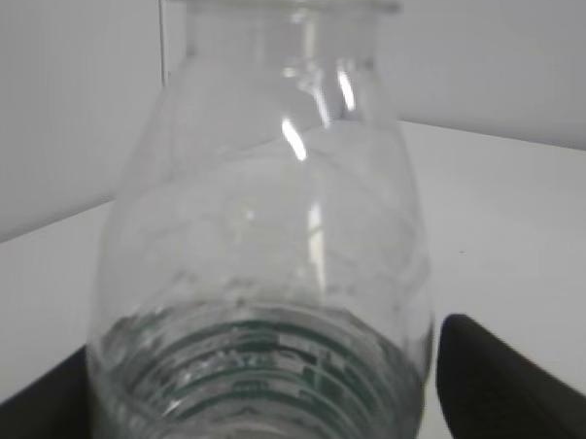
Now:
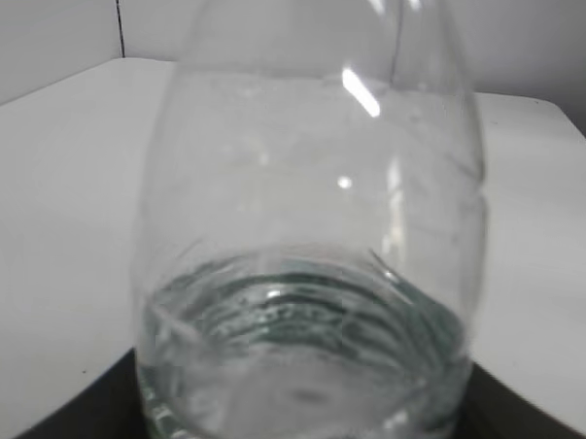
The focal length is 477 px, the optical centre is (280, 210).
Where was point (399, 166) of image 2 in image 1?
out of view
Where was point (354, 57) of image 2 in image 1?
out of view
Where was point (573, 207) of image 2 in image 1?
out of view
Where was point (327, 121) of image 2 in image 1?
out of view
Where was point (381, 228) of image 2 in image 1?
out of view
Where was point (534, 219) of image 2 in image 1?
out of view
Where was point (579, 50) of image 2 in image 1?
out of view
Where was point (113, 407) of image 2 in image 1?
on the gripper
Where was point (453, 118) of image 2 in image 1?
out of view
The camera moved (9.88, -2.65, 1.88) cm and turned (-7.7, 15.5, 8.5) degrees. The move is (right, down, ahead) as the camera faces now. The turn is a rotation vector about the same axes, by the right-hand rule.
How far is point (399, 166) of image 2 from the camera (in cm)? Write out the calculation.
Same point in image 1: out of view, so can't triangulate
Estimated depth ≈ 38.0 cm
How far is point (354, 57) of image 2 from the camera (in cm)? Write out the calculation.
Same point in image 1: out of view, so can't triangulate
Estimated depth ≈ 54.1 cm
